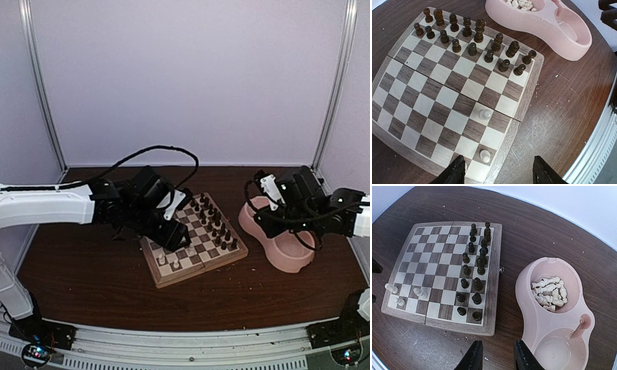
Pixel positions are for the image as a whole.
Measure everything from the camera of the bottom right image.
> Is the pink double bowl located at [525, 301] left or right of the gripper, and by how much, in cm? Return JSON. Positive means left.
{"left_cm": -5.6}
